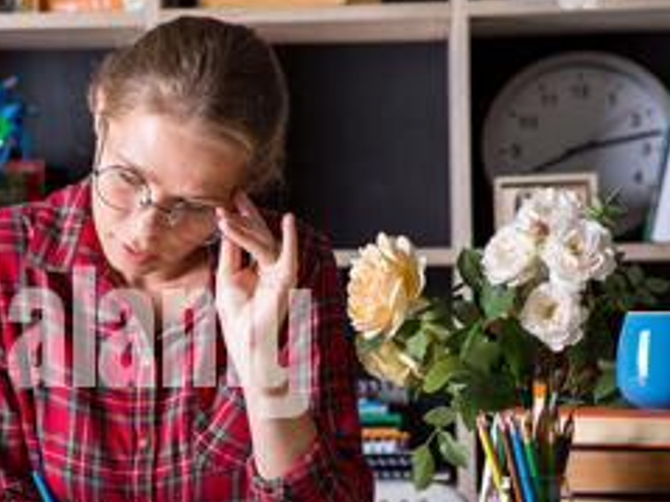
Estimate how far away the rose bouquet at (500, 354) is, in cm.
148.3
